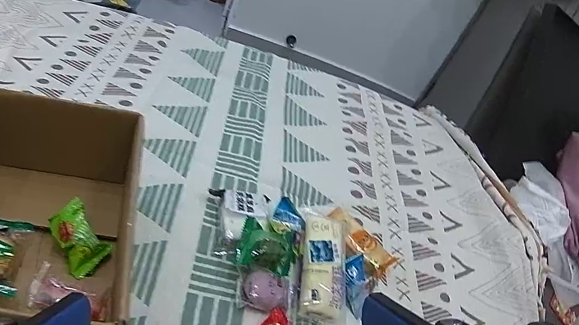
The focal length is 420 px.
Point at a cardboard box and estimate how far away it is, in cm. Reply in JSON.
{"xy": [23, 155], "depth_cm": 36.5}
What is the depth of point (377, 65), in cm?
163.7
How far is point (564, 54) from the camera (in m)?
0.591
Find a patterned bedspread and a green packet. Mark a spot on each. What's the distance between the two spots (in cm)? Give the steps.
Patterned bedspread: pixel (233, 114), depth ~ 56.6 cm
Green packet: pixel (70, 228), depth ~ 32.8 cm
Difference in the image plane ~ 19.5 cm
Depth difference = 56.6 - 32.8 = 23.8 cm
Distance = sqrt(difference in the image plane**2 + depth difference**2) = sqrt(19.5**2 + 23.8**2) = 30.8 cm
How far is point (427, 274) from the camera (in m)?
0.465
